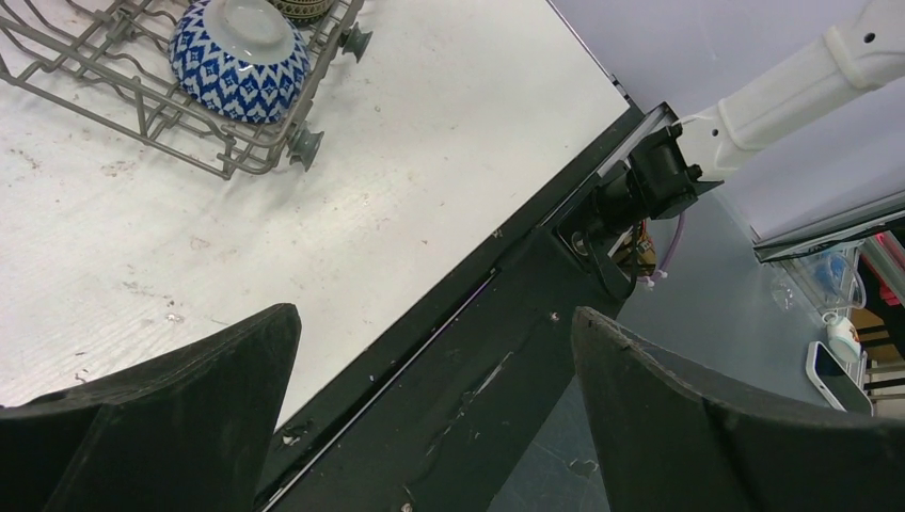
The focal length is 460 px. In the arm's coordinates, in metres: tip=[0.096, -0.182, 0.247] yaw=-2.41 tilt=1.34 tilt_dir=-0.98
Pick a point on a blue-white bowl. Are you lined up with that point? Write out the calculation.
Blue-white bowl: pixel (240, 63)
Where the gripper would land if lowered vertically: (285, 397)
Offset right in the image ≈ -0.081 m
Offset up in the image ≈ 0.241 m
Image right, in the arm's axes = (cos(yaw), sin(yaw)) = (cos(-2.41), sin(-2.41)) = (-0.744, -0.668)
Image up, in the arm's axes = (-sin(yaw), cos(yaw)) = (0.668, -0.744)
Move = offset right * image right + offset up * image up = -0.081 * (-0.744, -0.668) + 0.241 * (0.668, -0.744) = (0.221, -0.125) m
Target = tip + move = (0.096, -0.182) + (0.221, -0.125) = (0.317, -0.307) m
Length of the move = sqrt(0.221^2 + (-0.125)^2) = 0.254 m
Lined up (within 0.02 m)? 0.254 >= 0.02, so no
